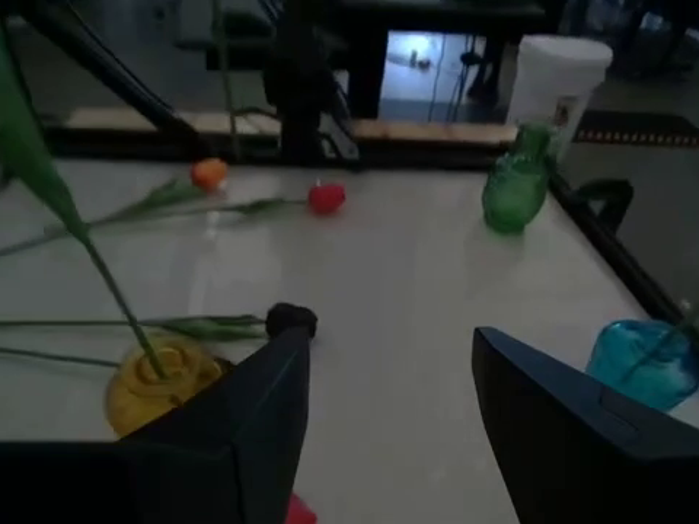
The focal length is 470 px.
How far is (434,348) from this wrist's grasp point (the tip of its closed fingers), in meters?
0.335

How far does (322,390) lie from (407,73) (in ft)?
11.495

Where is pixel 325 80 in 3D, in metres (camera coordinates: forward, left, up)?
(0.602, 0.030, 0.231)

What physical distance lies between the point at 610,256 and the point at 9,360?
62.2cm

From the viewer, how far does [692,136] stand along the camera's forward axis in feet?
10.099

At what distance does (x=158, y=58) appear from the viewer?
323.4cm

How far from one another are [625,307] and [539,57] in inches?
85.11

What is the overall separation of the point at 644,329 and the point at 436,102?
301.1 centimetres

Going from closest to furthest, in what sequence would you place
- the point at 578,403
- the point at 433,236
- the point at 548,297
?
the point at 578,403, the point at 548,297, the point at 433,236

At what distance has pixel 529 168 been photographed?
549 millimetres

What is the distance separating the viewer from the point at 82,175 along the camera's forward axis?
606mm

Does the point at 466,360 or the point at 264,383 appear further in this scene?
the point at 466,360

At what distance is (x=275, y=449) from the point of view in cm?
7.5

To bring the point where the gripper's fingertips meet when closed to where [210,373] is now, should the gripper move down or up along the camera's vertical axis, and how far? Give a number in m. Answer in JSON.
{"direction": "down", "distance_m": 0.049}

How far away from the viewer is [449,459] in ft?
1.142

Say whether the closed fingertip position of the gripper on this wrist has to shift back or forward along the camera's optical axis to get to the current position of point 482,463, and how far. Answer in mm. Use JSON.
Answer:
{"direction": "forward", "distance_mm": 238}

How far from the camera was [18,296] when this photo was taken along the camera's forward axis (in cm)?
43.5

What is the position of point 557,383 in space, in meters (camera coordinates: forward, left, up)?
(0.076, -0.034, -0.020)

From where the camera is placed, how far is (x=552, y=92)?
2.344 m

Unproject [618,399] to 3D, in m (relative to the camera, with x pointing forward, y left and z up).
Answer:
(0.070, -0.040, -0.021)

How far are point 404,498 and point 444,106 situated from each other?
3.060 metres

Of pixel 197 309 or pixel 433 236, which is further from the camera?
pixel 433 236

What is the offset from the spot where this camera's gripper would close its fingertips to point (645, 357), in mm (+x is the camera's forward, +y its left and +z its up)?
(219, -197, -48)

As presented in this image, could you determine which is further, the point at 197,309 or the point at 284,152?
the point at 284,152

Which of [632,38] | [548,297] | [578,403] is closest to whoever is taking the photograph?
[578,403]

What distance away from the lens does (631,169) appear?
2692 mm

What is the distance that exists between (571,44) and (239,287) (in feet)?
8.237
